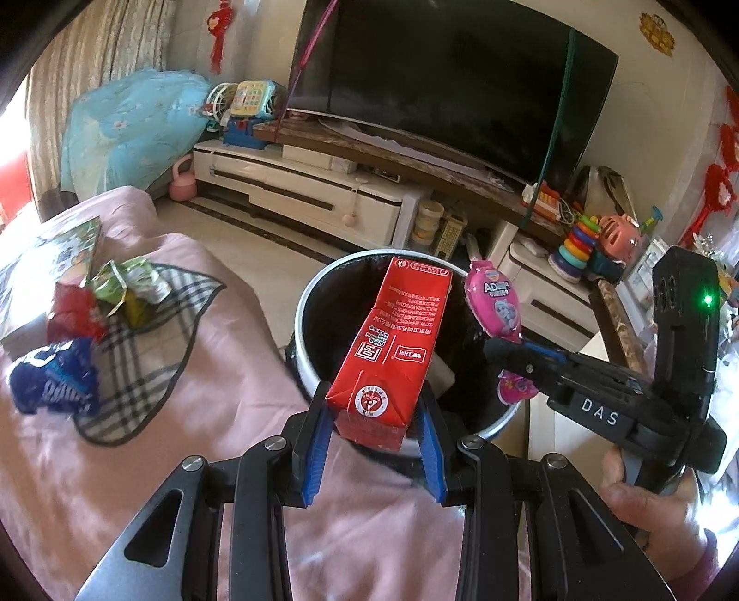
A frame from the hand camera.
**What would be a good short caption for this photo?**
Gripper holding a carton over a bin

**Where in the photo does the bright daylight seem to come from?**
The left edge

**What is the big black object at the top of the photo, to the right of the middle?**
It is a large flat-screen television.

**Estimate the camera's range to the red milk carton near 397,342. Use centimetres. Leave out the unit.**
11.6

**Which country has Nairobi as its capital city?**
Nairobi is the capital of Kenya.

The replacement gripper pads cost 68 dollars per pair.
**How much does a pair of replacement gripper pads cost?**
A pair of replacement gripper pads costs 68 dollars.

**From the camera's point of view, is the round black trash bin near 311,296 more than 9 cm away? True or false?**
True.

